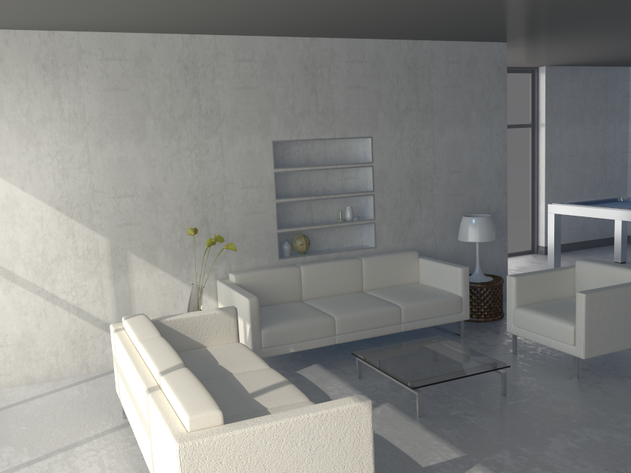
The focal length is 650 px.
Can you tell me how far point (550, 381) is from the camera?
4.28 meters

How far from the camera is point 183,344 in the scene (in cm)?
412

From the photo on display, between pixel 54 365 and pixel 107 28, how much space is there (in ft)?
8.09

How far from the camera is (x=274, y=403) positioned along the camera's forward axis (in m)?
3.19

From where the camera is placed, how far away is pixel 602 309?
4231 mm

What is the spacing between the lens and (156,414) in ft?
8.61

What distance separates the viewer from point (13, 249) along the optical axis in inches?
181

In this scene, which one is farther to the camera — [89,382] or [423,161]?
[423,161]

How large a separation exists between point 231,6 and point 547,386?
10.3ft

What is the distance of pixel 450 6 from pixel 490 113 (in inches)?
79.0

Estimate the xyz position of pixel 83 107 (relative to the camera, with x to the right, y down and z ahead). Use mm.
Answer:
(-1671, -928, 4684)

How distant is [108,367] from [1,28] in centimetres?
253

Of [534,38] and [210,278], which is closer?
[210,278]

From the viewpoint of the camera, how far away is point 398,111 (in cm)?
576

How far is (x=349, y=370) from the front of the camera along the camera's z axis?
4.68 metres

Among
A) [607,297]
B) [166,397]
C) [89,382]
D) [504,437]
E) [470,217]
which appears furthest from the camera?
[470,217]

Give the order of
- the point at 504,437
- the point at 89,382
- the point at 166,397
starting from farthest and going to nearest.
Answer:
the point at 89,382 → the point at 504,437 → the point at 166,397

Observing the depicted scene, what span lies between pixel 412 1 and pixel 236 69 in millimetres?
1591

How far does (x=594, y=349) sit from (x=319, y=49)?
3129 millimetres

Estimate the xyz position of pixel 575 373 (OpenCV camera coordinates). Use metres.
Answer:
(1.73, 0.92, 4.31)

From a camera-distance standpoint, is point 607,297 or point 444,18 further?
point 444,18

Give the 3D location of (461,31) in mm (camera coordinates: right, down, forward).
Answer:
(1205, -1702, 5380)

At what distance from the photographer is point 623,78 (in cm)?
906
